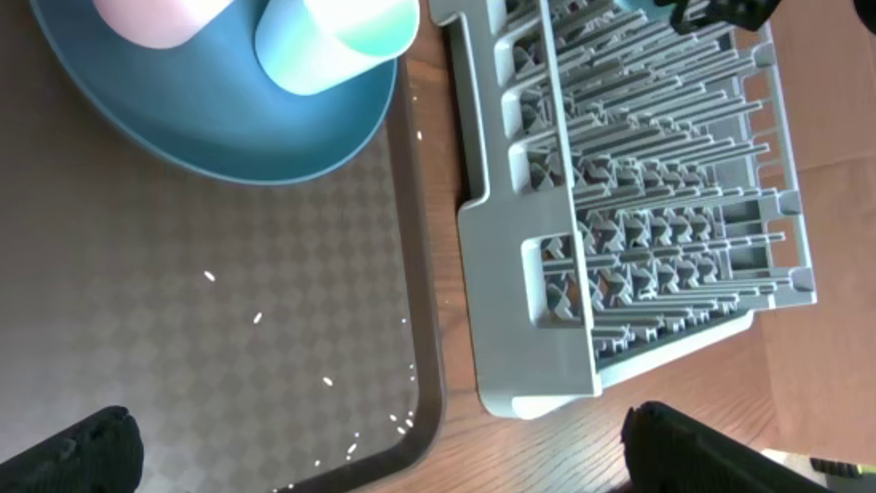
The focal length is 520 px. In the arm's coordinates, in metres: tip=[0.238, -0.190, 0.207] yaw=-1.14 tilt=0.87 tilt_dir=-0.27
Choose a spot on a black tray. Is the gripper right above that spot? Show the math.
Black tray: pixel (53, 313)
Going straight down, the gripper lands at: (121, 367)
Gap right in the picture ≈ -0.032 m
Gap up in the picture ≈ 0.026 m
Picture right, in the arm's axes = (cos(yaw), sin(yaw)) = (cos(-1.14), sin(-1.14)) = (0.418, -0.909)
Picture up, in the arm's axes = (-sin(yaw), cos(yaw)) = (0.909, 0.418)
Move = gap right * picture right + gap up * picture up = -0.032 * (0.418, -0.909) + 0.026 * (0.909, 0.418) = (0.010, 0.040) m
Target = tip + move = (0.238, -0.190) + (0.010, 0.040) = (0.248, -0.150) m
Length of the move = sqrt(0.010^2 + 0.040^2) = 0.041 m
Lined up (within 0.02 m)? 0.041 >= 0.02, so no
